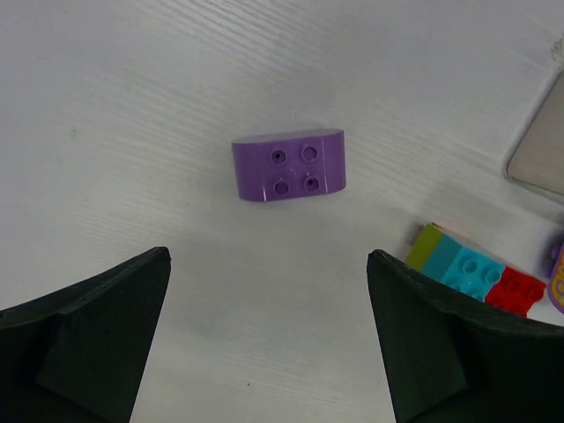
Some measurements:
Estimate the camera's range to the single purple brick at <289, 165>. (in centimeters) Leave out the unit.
18
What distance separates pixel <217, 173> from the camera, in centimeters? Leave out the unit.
21
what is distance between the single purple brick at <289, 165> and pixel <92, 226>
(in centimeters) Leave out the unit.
13
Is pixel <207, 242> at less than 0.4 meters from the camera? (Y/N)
Y.
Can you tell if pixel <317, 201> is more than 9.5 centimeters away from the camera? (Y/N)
Y.
